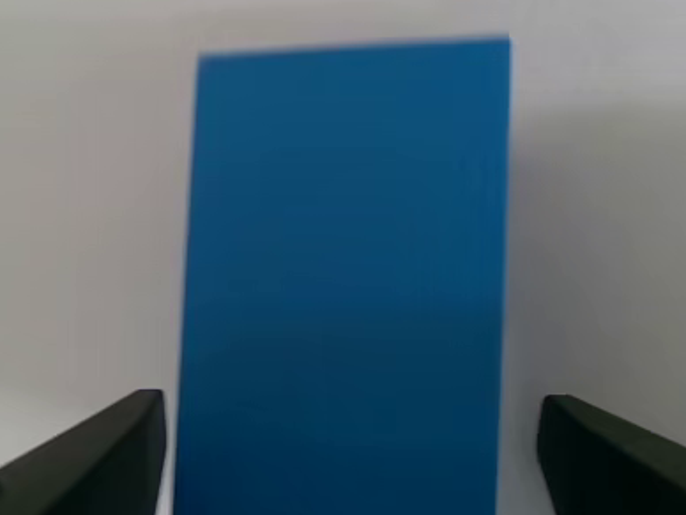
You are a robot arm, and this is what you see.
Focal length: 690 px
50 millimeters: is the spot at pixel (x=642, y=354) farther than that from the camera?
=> Yes
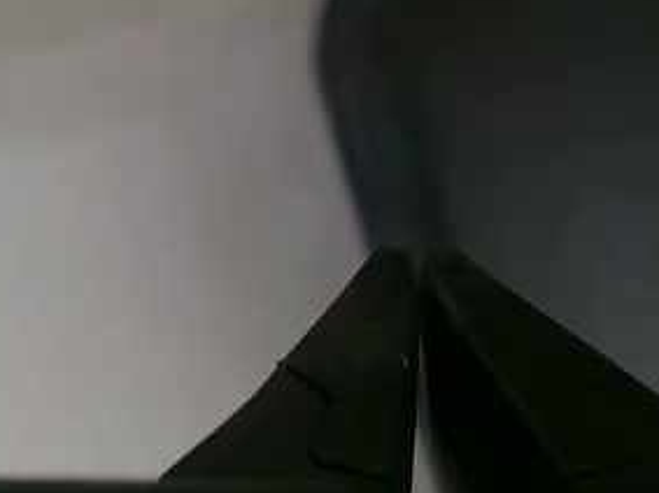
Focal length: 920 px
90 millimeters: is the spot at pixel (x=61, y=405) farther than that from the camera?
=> Yes
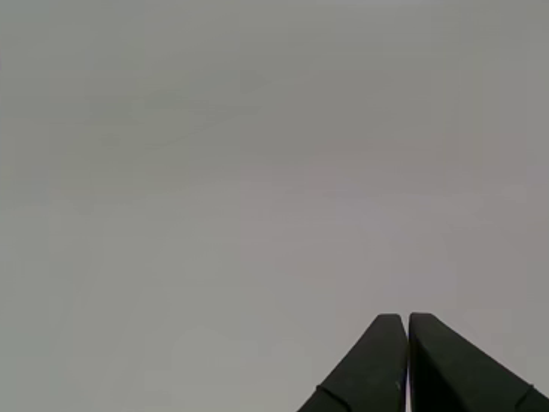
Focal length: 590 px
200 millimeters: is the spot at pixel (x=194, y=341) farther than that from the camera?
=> Yes
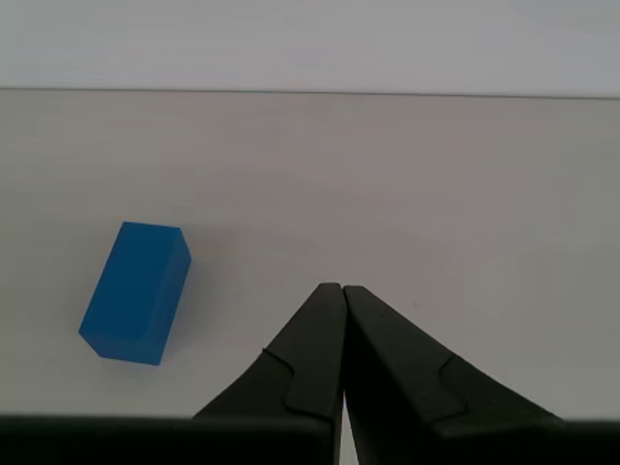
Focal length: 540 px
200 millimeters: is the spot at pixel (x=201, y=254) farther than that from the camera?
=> Yes
